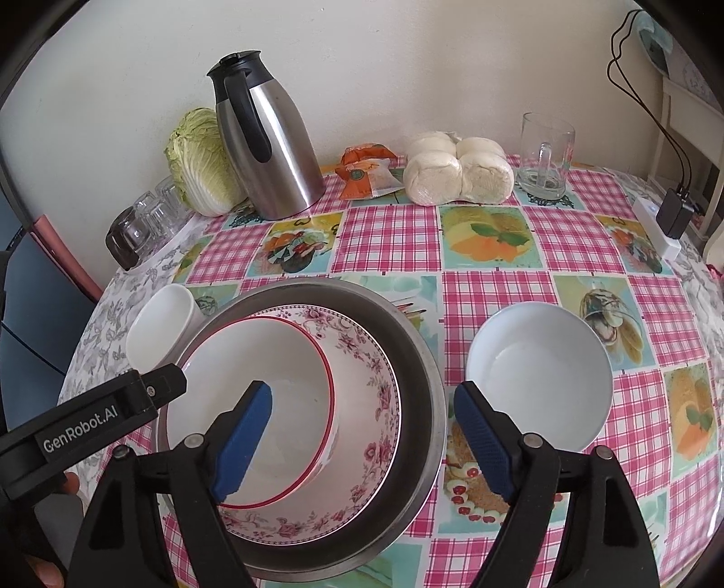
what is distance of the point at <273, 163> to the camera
34.0cm
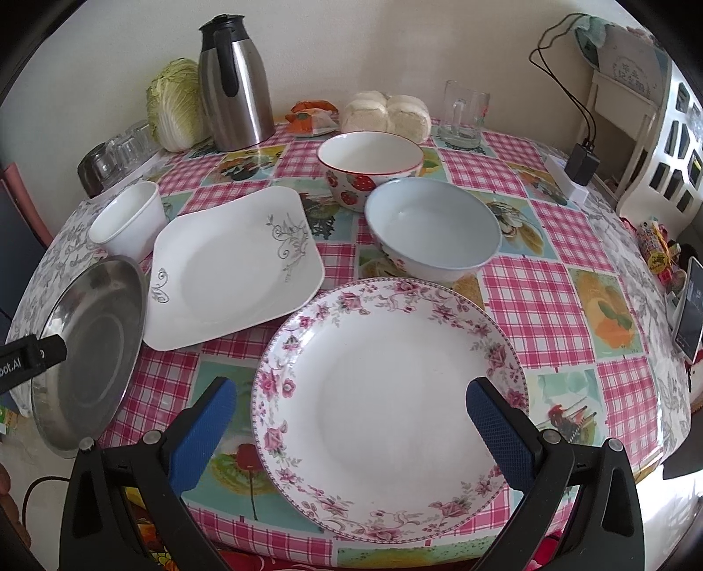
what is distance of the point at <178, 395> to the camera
17.9cm
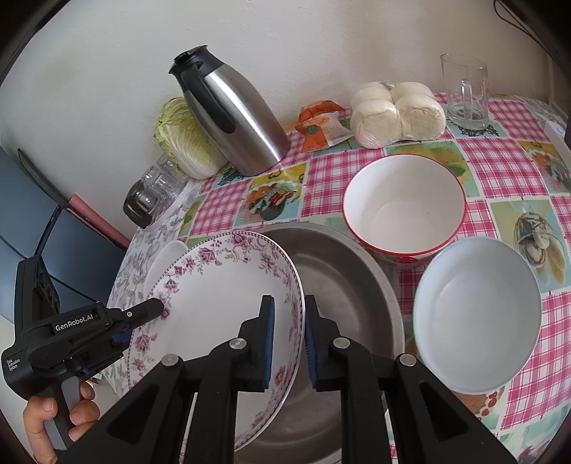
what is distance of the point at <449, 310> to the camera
13.2cm
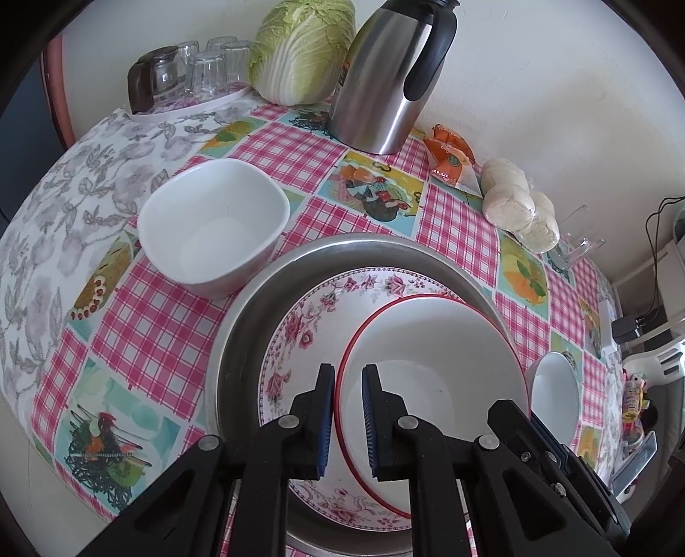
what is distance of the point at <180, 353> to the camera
17.6cm
